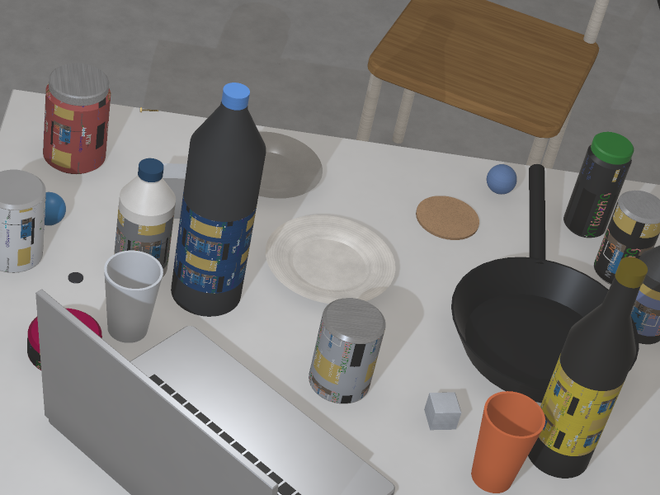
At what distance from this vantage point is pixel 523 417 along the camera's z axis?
1652mm

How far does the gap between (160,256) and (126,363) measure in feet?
1.277

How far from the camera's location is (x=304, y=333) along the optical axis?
181.0 cm

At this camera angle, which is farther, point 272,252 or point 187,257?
point 272,252

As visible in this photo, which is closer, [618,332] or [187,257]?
[618,332]

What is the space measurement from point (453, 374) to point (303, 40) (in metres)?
2.331

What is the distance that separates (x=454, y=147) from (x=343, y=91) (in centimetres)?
33.7

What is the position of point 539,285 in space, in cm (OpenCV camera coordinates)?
(27.4, 4.9, 192.5)

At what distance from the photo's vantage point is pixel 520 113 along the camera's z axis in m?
3.103

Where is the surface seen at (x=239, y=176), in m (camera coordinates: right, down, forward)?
(-0.102, -0.081, 1.662)

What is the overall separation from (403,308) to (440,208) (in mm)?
214

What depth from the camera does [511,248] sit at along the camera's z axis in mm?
1998

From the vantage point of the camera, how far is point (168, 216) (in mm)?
1773

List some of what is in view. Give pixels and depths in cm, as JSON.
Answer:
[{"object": "ball", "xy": [502, 179], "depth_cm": 205.4}]

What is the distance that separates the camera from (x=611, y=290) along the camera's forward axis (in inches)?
61.11

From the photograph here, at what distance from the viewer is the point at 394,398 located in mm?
1754

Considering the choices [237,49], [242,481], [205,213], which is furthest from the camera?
[237,49]

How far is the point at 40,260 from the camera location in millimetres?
1819
